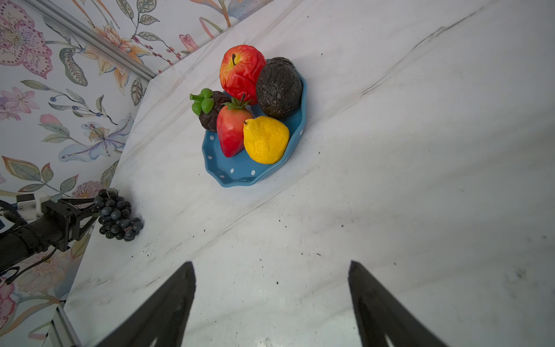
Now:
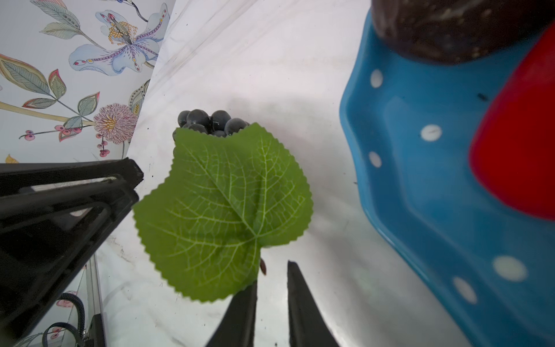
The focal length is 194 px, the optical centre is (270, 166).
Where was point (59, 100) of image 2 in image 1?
[46, 183]
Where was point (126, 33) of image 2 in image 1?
[102, 133]
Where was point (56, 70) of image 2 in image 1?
[48, 163]
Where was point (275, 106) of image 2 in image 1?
[190, 154]
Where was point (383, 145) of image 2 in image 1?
[213, 154]
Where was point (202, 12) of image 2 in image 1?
[155, 118]
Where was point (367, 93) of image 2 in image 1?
[209, 142]
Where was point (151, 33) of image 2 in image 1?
[119, 131]
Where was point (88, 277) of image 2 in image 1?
[56, 331]
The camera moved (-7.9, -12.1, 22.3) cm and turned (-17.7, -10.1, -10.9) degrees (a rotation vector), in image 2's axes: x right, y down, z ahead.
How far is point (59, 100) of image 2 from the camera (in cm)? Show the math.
In image 1: (46, 183)
Lens distortion: small
With the camera's turn undone = (46, 183) rotated by (17.7, 10.1, 10.9) degrees = (110, 89)
Disparity in x = 110 - 59 = 51 px
Pixels from centre = 110 - 270 = -160 px
Depth = (focal length * move right - pixels from centre * move ahead) / disparity = (194 * (-7.9) - (-160) * 22.3) / 51 = (-1532.6 - (-3568)) / 51 = 2035.4 / 51 = 39.9 cm
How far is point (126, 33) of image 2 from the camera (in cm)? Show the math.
In image 1: (102, 133)
Lens distortion: small, but non-square pixels can throw off triangulation
Depth by eye: about 42.9 cm
